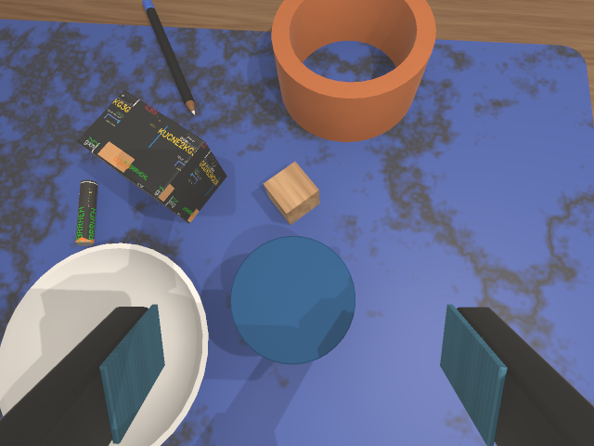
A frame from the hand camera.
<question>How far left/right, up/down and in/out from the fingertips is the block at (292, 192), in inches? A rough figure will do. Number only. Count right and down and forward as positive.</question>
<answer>0, -1, 5</answer>
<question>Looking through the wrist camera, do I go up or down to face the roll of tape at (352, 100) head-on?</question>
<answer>up</answer>
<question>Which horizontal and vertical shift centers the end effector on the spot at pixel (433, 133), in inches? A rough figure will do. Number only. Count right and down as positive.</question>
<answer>4, -2</answer>
